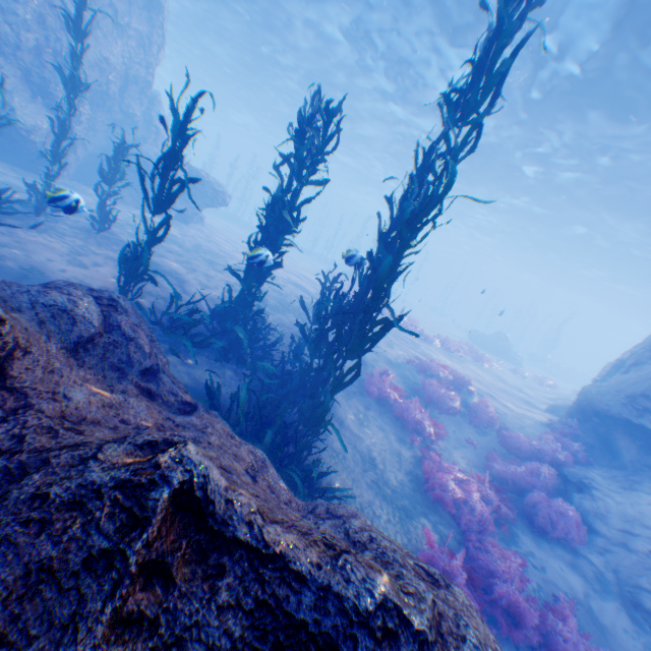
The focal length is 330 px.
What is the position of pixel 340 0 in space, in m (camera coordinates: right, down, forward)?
(0.69, -15.20, 15.23)

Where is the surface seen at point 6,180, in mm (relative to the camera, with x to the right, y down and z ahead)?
(-9881, -4491, 10086)

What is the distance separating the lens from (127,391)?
3.27 meters

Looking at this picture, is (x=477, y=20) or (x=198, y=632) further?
(x=477, y=20)

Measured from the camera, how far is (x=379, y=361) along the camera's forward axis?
12.1m

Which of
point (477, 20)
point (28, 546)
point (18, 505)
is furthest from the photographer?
point (477, 20)

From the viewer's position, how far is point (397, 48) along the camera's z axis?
16.6 metres

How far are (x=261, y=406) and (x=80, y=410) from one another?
4.16 metres

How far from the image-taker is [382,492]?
6.69 metres

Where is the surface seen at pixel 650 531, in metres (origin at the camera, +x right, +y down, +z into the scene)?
(7.38, 4.68, 7.39)

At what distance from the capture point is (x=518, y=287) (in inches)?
3073

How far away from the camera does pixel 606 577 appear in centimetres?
695

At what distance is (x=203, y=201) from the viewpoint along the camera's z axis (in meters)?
18.5

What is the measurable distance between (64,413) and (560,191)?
29.5 m

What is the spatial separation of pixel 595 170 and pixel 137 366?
2491 cm

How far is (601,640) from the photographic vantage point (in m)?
6.01

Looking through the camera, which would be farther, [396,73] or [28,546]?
[396,73]

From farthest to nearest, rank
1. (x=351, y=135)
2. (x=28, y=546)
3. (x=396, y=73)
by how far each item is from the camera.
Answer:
(x=351, y=135) → (x=396, y=73) → (x=28, y=546)

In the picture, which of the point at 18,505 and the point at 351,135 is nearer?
the point at 18,505

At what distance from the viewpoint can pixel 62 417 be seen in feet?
7.60

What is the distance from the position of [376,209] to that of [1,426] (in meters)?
68.8

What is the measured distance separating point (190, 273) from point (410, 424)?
8062mm

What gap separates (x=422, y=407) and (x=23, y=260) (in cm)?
1067
